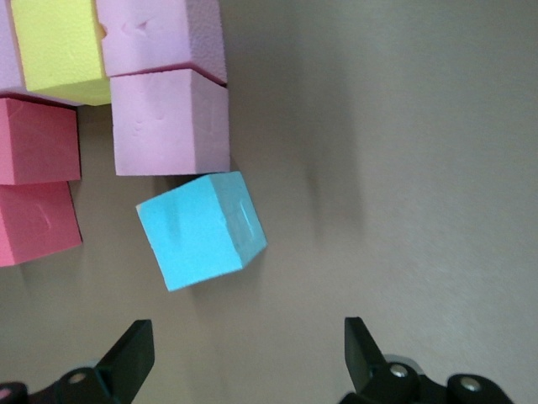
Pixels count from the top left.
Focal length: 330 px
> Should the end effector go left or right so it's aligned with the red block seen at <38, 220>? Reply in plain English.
Compared with the jaws, the red block seen at <38, 220> is off to the left.
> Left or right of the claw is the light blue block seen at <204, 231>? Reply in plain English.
From the hand's current position, the light blue block seen at <204, 231> is to the left.
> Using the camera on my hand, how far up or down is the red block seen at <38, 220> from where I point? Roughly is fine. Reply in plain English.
In the eye-in-hand camera, the up/down gap between the gripper's aim and the red block seen at <38, 220> is 3 centimetres up.
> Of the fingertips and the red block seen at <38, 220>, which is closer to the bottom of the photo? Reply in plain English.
The fingertips are nearer the bottom of the photo than the red block seen at <38, 220>.
